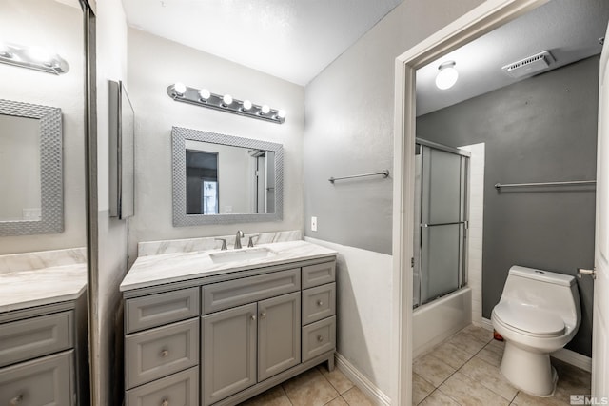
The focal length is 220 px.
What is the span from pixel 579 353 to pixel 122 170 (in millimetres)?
3377

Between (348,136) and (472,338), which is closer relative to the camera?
(348,136)

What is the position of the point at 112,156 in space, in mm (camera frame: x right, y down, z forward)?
(-910, -219, 1056)

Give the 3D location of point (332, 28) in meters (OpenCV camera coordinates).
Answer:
(0.18, -1.13, 1.44)

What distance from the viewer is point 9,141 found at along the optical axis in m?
0.63

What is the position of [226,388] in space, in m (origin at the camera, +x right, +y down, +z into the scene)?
(-0.43, 1.02, 1.22)

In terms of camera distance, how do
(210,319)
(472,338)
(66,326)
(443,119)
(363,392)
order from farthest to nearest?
(443,119) > (472,338) > (363,392) > (210,319) > (66,326)

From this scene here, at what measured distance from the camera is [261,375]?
4.36ft

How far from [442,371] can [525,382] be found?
49 cm

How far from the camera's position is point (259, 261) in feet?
4.40

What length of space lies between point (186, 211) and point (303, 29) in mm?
1468

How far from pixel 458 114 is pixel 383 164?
1.71 meters

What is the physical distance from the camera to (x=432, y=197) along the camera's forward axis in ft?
6.73

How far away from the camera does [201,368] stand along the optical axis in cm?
116

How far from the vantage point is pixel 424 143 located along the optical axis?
1.92 m

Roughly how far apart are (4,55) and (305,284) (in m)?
1.55

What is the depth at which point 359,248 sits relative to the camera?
1543 mm

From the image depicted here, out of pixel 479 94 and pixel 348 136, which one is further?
pixel 479 94

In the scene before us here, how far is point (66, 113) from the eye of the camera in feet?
2.53

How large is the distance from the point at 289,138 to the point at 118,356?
6.17ft

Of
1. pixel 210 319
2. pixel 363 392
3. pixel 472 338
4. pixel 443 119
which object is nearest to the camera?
pixel 210 319

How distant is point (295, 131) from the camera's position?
2098 mm

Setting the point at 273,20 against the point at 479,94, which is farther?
the point at 479,94
